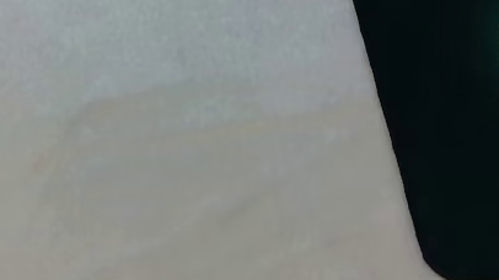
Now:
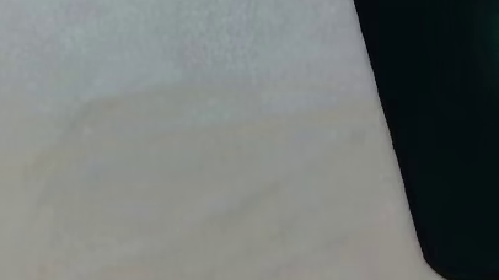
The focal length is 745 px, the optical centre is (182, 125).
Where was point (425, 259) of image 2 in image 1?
[425, 260]
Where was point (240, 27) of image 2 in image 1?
[239, 28]
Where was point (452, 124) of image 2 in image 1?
[452, 125]
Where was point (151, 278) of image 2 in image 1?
[152, 278]
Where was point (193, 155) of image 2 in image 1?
[193, 155]
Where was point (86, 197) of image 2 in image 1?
[86, 197]
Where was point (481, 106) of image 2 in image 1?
[480, 106]
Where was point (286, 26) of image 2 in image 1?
[286, 27]
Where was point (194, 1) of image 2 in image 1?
[194, 2]
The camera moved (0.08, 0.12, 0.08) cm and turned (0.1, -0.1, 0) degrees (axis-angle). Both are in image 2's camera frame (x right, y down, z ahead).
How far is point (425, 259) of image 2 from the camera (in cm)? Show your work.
In image 1: (425, 260)
Lens distortion: small
Corrected for the turn = (425, 260) rotated by (-0.1, 0.1, 0) degrees = (427, 261)
Disparity in x = 427 − 425 = 2 px, too small to triangulate
Estimated depth ≈ 36.7 cm
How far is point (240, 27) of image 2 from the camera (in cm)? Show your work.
In image 1: (239, 28)
Lens distortion: small
Corrected for the turn = (239, 28) rotated by (-0.1, 0.1, 0) degrees = (240, 29)
Disparity in y = 29 − 27 = 2 px, too small to triangulate
Estimated depth ≈ 43.6 cm
